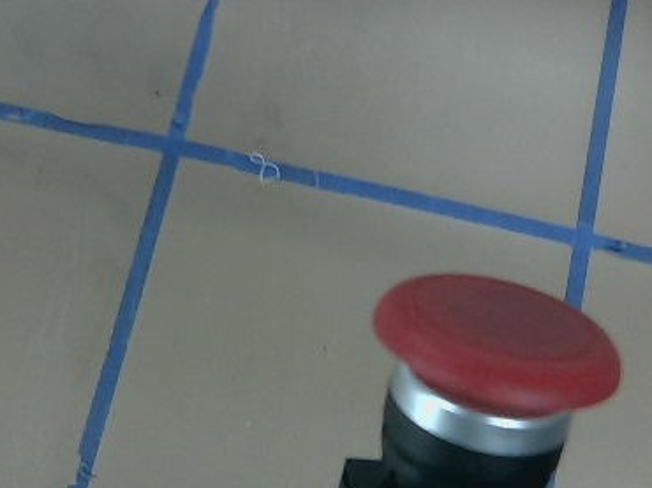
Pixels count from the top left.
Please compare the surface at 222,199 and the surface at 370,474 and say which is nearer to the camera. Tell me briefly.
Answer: Going with the surface at 370,474.
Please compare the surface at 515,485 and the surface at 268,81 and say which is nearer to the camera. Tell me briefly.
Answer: Going with the surface at 515,485.
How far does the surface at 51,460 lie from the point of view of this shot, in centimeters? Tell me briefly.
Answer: It's 42.8 cm away.
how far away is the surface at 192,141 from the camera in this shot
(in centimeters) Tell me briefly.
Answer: The camera is 47.2 cm from the surface at 192,141.
